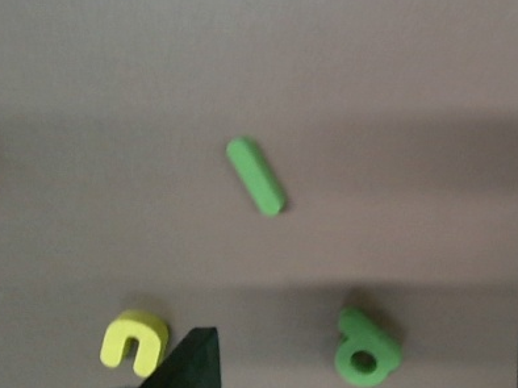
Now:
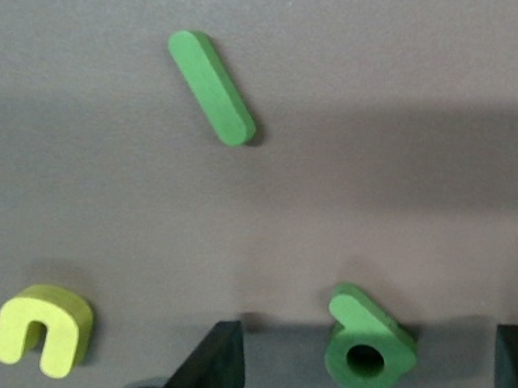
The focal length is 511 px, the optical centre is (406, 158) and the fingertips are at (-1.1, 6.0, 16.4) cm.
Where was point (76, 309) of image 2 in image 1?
[159, 328]
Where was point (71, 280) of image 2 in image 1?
[154, 307]
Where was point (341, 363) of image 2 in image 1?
[346, 364]
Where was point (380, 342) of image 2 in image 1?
[375, 348]
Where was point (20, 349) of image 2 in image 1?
[120, 356]
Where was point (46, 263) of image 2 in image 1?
[136, 294]
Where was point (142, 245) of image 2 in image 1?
[204, 282]
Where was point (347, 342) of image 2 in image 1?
[351, 349]
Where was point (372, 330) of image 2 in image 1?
[368, 339]
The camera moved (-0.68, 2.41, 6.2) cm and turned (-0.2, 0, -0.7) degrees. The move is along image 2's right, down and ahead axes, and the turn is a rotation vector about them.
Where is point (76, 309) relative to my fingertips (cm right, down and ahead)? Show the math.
In image 1: (159, 328)
Lens distortion: small
With the camera's turn undone = (159, 328) rotated by (0.2, 0, 0.7) degrees = (157, 323)
Disparity in x = 157 - 76 = 81 px
Pixels from centre = 157 - 406 = -249 px
Depth = (focal length × move right - pixels from centre × move ahead) / disparity = (511 × (-0.68) - (-249) × 6.2) / 81 = (-347.48 - (-1543.8)) / 81 = 1196.32 / 81 = 14.8 cm
Right of the camera = (x - centre x) × depth / focal length = (76 - 406) × 14.8 / 511 = -9.6 cm
Down from the camera = (y - centre y) × depth / focal length = (309 - 158) × 14.8 / 511 = 4.4 cm
Offset = (right, down, depth) - fingertips = (-9.6, 4.4, 14.8) - (-1.1, 6.0, 16.4) = (-8.5, -1.6, -1.6) cm
Between the fingers? no
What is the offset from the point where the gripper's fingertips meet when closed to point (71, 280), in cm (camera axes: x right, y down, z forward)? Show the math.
In image 1: (154, 307)
Lens distortion: small
With the camera's turn undone = (154, 307) rotated by (0.2, 0, 0.7) degrees = (152, 302)
Disparity in x = 152 - 71 = 81 px
Pixels from centre = 152 - 406 = -254 px
Depth = (focal length × move right - pixels from centre × move ahead) / disparity = (511 × (-0.68) - (-254) × 6.2) / 81 = (-347.48 - (-1574.8)) / 81 = 1227.32 / 81 = 15.2 cm
Right of the camera = (x - centre x) × depth / focal length = (71 - 406) × 15.2 / 511 = -10.0 cm
Down from the camera = (y - centre y) × depth / focal length = (280 - 158) × 15.2 / 511 = 3.6 cm
Offset = (right, down, depth) - fingertips = (-10.0, 3.6, 15.2) - (-1.1, 6.0, 16.4) = (-8.9, -2.4, -1.2) cm
Between the fingers? no
